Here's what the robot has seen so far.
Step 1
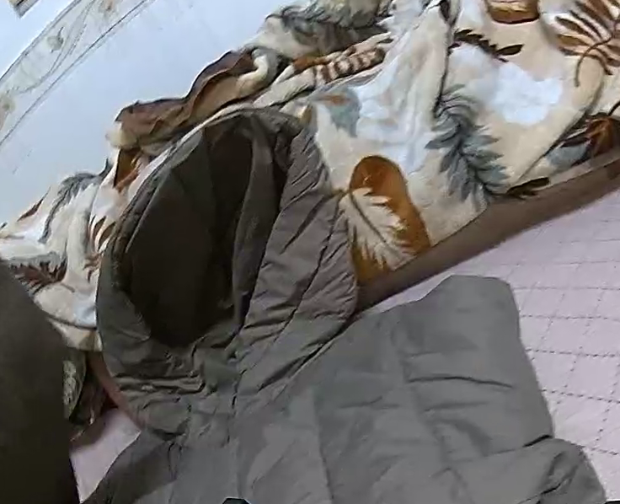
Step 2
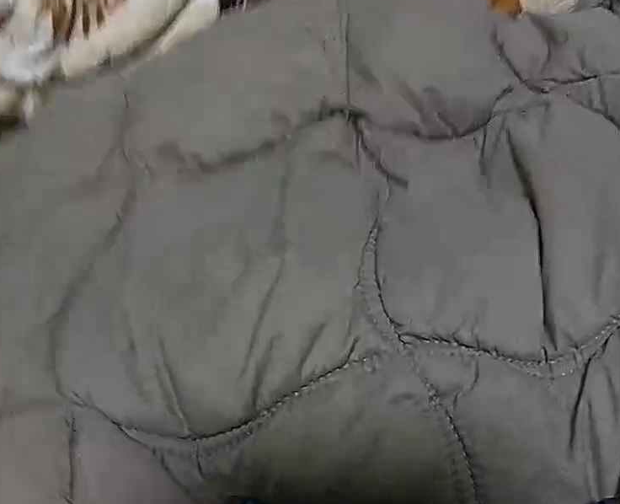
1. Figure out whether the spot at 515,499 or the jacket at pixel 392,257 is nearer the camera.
The spot at 515,499
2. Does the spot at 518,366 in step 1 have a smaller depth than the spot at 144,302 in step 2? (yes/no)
No
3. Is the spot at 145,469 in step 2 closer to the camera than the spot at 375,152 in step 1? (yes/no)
Yes
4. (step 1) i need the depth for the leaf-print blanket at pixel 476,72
19.3 inches
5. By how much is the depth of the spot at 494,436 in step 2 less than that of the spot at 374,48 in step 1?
20.2 inches
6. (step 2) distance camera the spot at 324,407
4.8 inches
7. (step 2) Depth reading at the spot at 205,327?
5.8 inches
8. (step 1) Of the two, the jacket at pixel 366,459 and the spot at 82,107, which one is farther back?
The spot at 82,107
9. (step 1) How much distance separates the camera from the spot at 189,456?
17.4 inches
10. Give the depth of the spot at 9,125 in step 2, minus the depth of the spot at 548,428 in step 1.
9.8 inches
